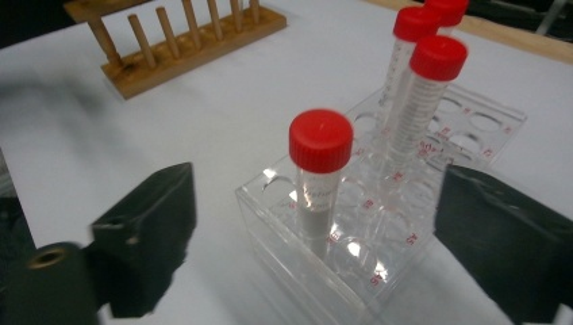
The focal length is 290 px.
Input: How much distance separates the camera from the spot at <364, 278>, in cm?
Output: Close to 12 centimetres.
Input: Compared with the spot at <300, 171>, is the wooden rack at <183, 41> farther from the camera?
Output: Yep
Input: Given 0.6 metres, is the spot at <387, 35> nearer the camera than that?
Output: Yep
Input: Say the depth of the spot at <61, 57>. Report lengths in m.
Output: It's 0.40 metres away.
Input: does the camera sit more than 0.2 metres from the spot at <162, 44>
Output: Yep
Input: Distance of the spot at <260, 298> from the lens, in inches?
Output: Looks like 7 inches.
